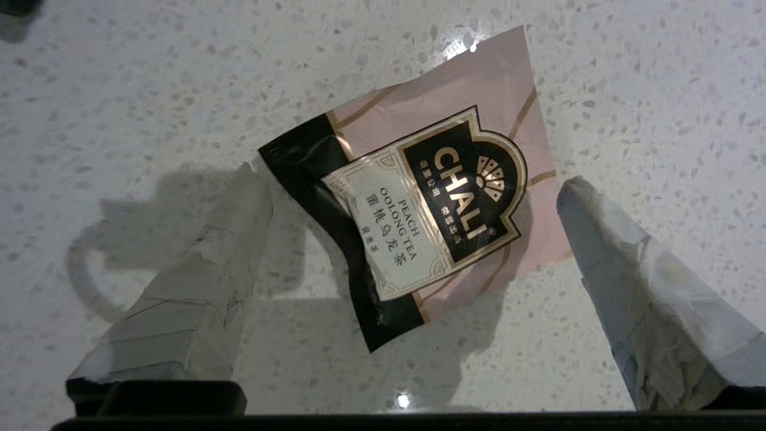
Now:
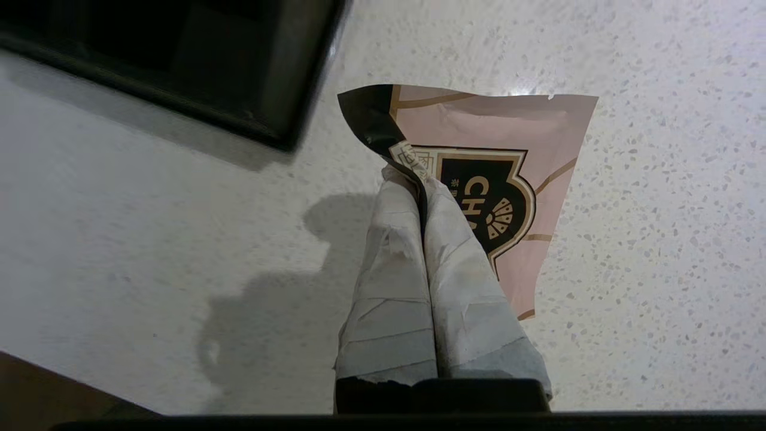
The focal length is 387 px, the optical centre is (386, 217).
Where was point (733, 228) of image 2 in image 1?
[700, 221]
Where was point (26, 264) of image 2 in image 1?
out of view
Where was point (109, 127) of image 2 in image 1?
out of view
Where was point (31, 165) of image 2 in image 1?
out of view
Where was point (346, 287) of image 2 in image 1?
[131, 250]
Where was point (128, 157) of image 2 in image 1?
out of view
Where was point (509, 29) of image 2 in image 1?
out of view
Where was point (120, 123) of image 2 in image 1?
out of view
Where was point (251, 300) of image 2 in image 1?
out of view
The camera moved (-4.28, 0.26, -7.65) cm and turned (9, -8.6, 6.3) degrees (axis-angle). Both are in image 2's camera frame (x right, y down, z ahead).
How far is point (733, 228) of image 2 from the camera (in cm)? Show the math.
In image 1: (700, 221)
Lens distortion: small
With the camera's turn undone = (700, 221) rotated by (-9, 8.6, -6.3) degrees = (815, 244)
Disparity in x = 815 − 733 = 82 px
Pixels from centre = 815 − 386 = 429 px
Depth = (focal length × move right − pixels from centre × move ahead) / disparity = (387 × (-4.28) − 429 × (-7.65)) / 82 = (-1656.36 − (-3281.85)) / 82 = 1625.49 / 82 = 19.8 cm
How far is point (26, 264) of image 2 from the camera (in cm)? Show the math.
In image 1: out of view, so can't triangulate
Depth ≈ 22.7 cm
